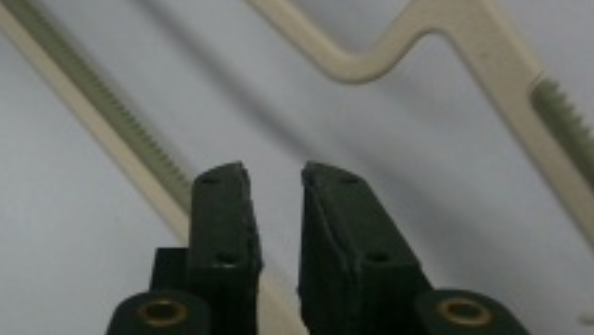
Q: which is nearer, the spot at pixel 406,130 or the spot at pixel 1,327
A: the spot at pixel 1,327
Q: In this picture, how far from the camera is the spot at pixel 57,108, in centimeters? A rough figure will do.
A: 17 centimetres
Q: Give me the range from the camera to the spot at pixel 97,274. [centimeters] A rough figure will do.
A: 15 centimetres
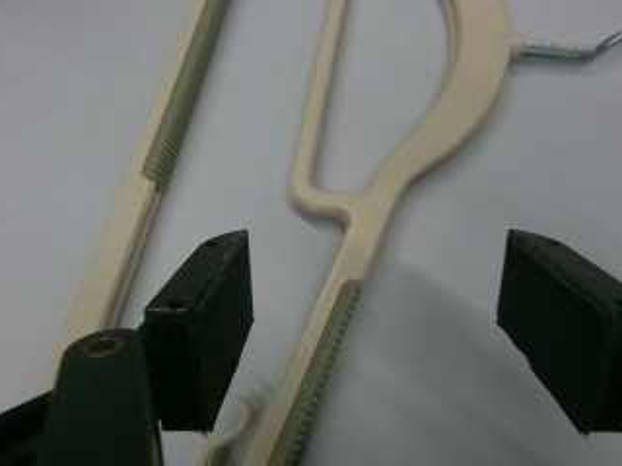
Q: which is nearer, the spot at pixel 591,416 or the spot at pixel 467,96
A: the spot at pixel 591,416
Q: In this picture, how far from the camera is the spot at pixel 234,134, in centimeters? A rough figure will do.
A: 16 centimetres
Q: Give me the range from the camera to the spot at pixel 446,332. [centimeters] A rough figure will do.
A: 12 centimetres
